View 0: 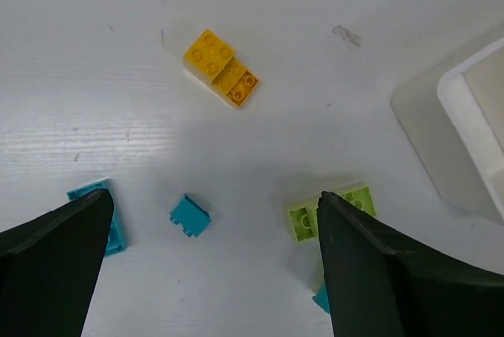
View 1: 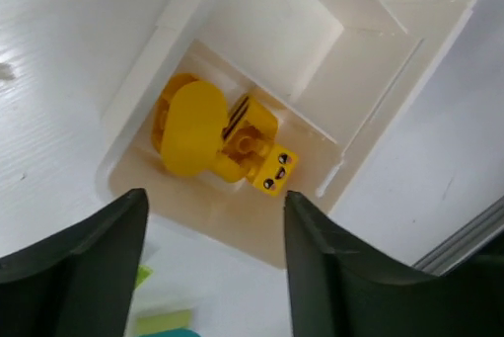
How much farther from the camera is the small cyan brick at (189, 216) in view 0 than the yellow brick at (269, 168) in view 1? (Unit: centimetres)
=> 6.1 centimetres.
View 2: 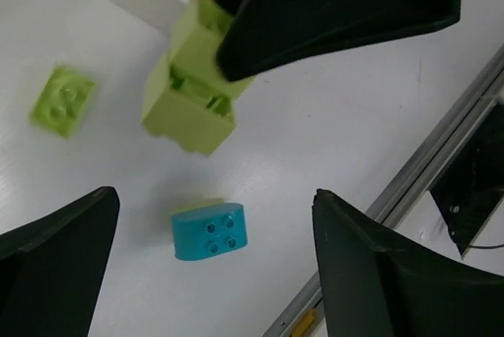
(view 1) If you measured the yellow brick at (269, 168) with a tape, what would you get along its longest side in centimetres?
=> Roughly 3.4 centimetres.
